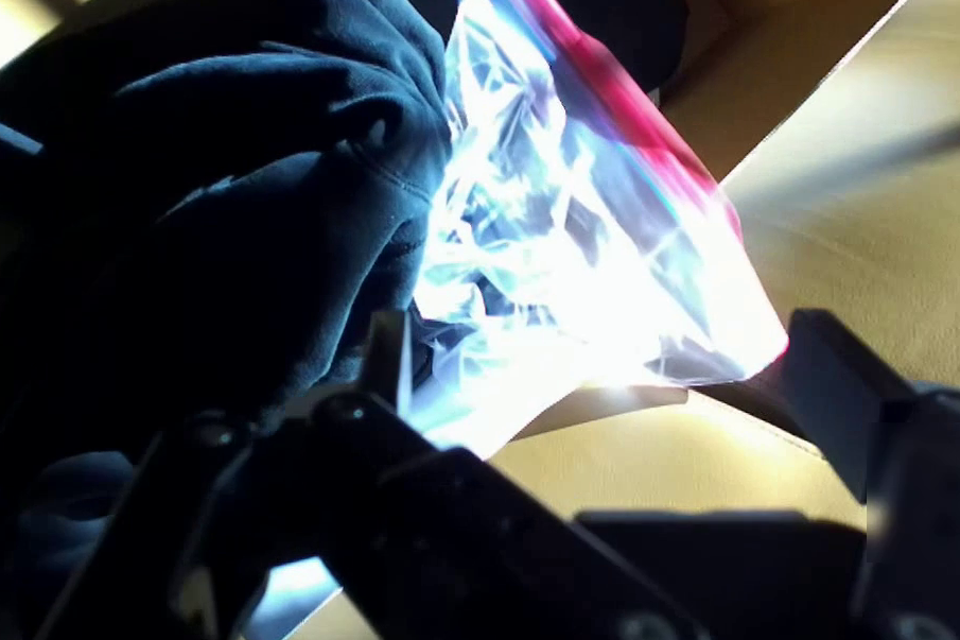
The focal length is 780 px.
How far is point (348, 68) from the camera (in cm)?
35.8
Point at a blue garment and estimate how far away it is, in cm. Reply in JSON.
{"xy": [207, 140], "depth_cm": 40.0}
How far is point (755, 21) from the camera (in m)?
0.718
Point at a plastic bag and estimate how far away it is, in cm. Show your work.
Location: (589, 273)
Edge pixels: (462, 1), (620, 378)
Span in the image = √((620 - 462)² + (378 - 1)²) = 409 px
Actual span ≈ 23.0 cm
Depth = focal length × actual span / span in the image = 780 × 23.0 / 409 = 43.9 cm
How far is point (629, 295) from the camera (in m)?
0.430
